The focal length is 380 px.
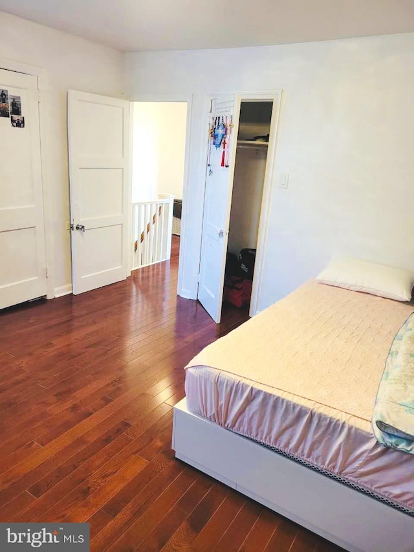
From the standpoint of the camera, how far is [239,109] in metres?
3.26

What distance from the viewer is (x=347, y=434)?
4.98ft

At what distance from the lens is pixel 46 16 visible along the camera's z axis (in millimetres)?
3043

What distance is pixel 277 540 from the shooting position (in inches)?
65.5

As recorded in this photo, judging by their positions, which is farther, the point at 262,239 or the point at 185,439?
the point at 262,239

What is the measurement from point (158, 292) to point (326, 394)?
2.99 m

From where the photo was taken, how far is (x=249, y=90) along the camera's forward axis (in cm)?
344

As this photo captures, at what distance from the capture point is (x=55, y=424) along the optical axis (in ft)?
7.34

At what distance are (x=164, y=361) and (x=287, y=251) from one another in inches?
60.1

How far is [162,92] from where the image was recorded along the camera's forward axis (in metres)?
3.96

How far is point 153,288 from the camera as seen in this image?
15.0 ft

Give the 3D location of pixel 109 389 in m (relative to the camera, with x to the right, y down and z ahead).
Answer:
(-0.65, 0.77, 2.58)

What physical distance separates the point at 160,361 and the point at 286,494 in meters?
1.48

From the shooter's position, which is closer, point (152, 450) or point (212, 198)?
point (152, 450)

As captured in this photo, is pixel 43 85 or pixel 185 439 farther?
pixel 43 85

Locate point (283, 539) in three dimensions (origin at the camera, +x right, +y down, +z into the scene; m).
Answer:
(0.33, 1.15, 1.67)

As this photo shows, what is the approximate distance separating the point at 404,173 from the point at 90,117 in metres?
2.94

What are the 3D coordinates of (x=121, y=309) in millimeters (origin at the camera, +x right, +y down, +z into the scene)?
(-866, 340, 3885)

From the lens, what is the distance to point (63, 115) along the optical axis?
146 inches

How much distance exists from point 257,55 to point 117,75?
1613 millimetres

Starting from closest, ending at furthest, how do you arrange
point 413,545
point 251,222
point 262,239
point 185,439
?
point 413,545
point 185,439
point 262,239
point 251,222

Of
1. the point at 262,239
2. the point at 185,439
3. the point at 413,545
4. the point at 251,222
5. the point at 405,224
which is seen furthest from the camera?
the point at 251,222

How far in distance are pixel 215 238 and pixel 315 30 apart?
1.85m
